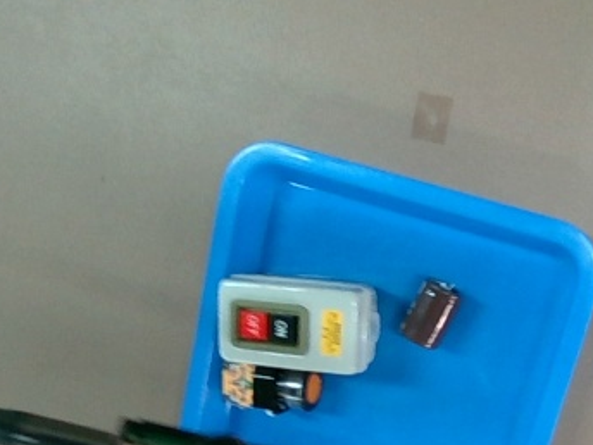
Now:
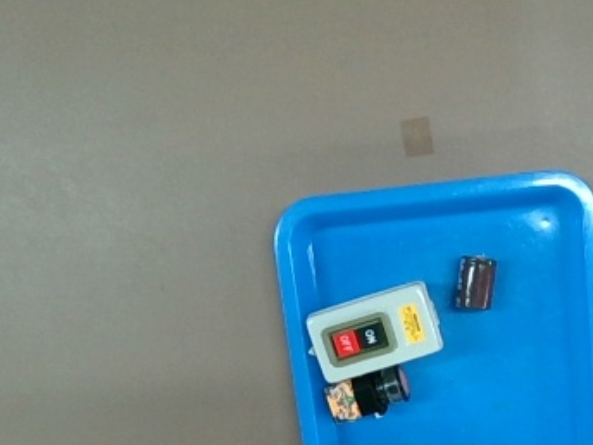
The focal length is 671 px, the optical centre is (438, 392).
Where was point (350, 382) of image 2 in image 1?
[252, 366]
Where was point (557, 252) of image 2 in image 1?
[540, 314]
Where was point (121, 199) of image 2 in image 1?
[89, 62]
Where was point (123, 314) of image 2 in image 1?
[54, 191]
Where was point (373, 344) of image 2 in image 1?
[281, 338]
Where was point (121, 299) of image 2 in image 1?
[57, 173]
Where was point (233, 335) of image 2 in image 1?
[159, 260]
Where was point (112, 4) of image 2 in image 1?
out of view
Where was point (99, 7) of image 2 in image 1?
out of view
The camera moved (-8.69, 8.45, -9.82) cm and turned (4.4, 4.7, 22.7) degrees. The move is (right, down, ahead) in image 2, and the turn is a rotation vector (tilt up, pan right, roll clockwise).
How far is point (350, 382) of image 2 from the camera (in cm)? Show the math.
In image 1: (252, 366)
Lens distortion: small
With the camera's turn undone = (252, 366) rotated by (-4.4, -4.7, -22.7) degrees = (206, 503)
Parallax in x = 206 - 350 = -144 px
Pixels from centre = 206 - 438 = -232 px
Depth = (focal length * move right - pixels from centre * move ahead) / parallax = (671 * (-8.69) - (-232) * (-9.82)) / (-144) = (-5830.99 - 2278.24) / (-144) = -8109.23 / (-144) = 56.3 cm
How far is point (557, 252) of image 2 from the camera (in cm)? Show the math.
In image 1: (540, 314)
Lens distortion: small
With the camera's turn undone = (540, 314) rotated by (-4.4, -4.7, -22.7) degrees = (458, 343)
Parallax in x = 458 - 557 = -99 px
Pixels from centre = 458 - 438 = 20 px
Depth = (focal length * move right - pixels from centre * move ahead) / parallax = (671 * (-8.69) - 20 * (-9.82)) / (-99) = (-5830.99 - (-196.4)) / (-99) = -5634.59 / (-99) = 56.9 cm
